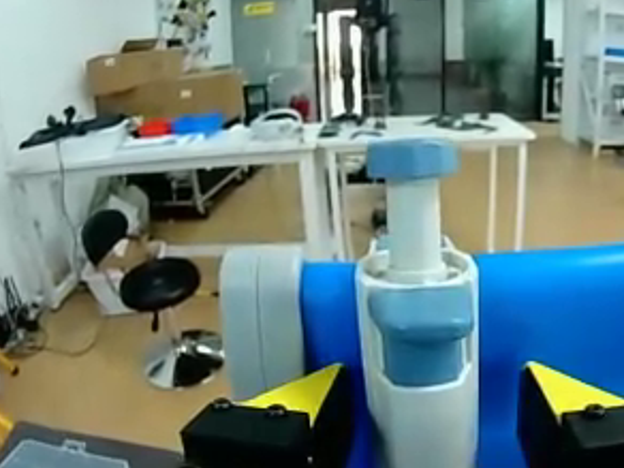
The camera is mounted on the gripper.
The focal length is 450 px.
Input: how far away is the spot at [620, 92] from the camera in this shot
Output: 3.3 meters.
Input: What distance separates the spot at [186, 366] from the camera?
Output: 1.7 meters.
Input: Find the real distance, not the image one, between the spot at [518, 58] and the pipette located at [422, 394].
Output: 5.9 meters.
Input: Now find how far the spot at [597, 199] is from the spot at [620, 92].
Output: 1.5 meters.
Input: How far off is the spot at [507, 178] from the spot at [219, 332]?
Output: 2.5 meters.
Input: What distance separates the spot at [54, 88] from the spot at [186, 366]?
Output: 1.9 meters.
